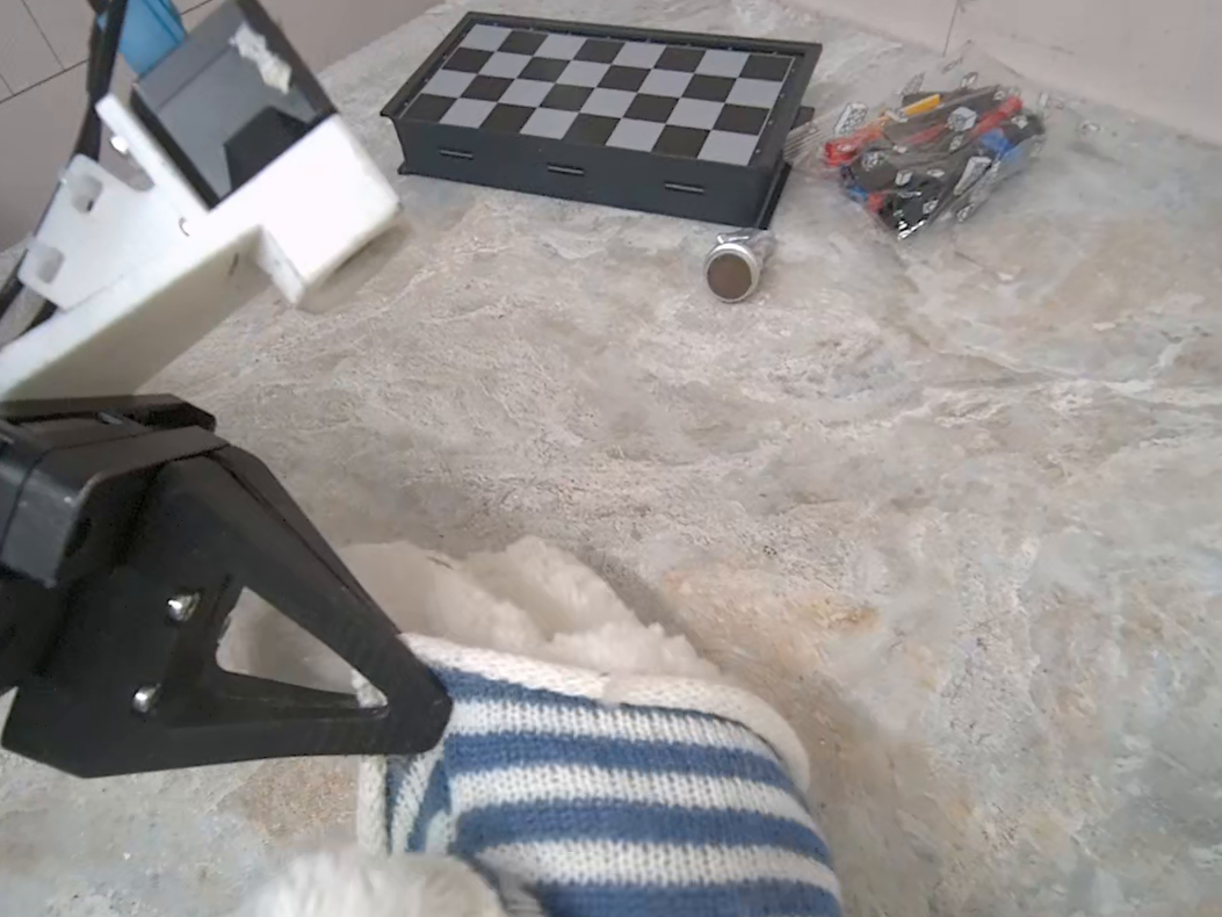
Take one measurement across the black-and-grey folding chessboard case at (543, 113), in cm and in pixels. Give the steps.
Physical size ≈ 24.9 cm
Endpoints: (391, 100), (787, 136)
Size in pixels = √((787 − 391)² + (136 − 100)²) = 398 px
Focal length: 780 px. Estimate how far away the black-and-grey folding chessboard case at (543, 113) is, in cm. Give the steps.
Distance = focal length × physical size ÷ size in pixels = 780 × 24.9 ÷ 398 = 48.8 cm
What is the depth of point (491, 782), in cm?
18.1
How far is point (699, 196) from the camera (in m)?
0.451
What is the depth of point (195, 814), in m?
0.302
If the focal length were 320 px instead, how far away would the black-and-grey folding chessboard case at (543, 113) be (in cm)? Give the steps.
Distance = focal length × physical size ÷ size in pixels = 320 × 24.9 ÷ 398 = 20.0 cm
